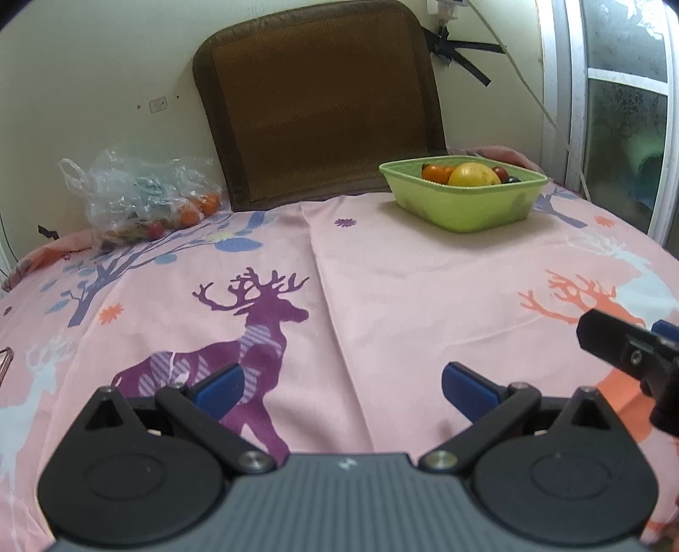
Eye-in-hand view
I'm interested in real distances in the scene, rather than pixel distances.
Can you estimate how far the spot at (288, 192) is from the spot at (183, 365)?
Around 36.9 cm.
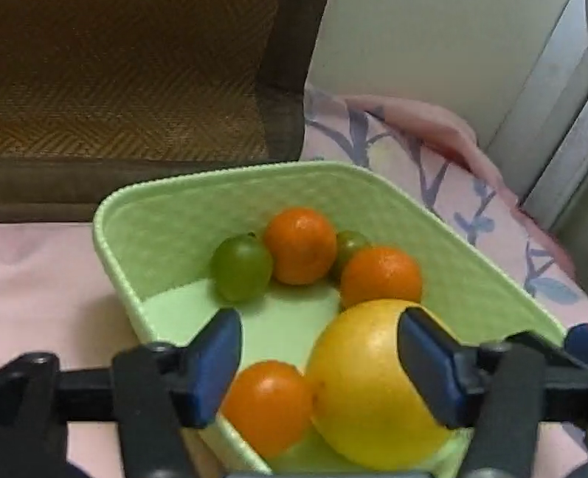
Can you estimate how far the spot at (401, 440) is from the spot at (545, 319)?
Around 11.2 cm.
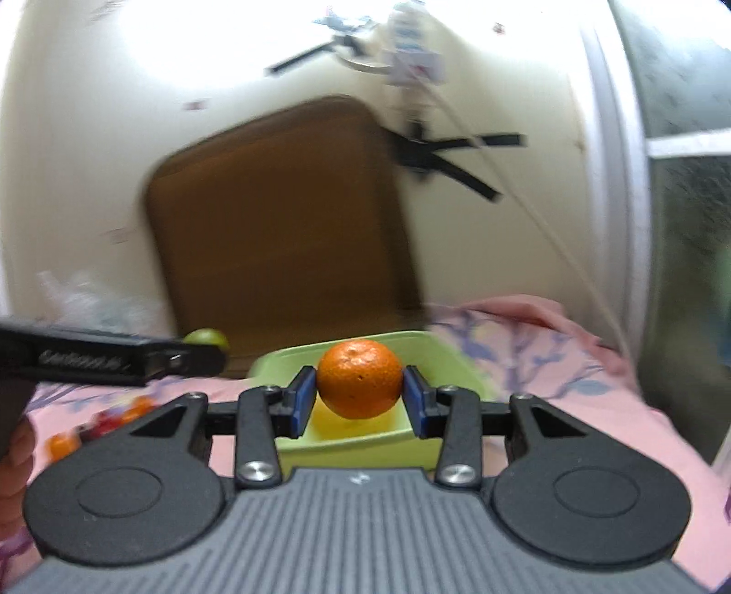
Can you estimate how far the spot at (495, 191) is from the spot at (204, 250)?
Around 41.2 cm.
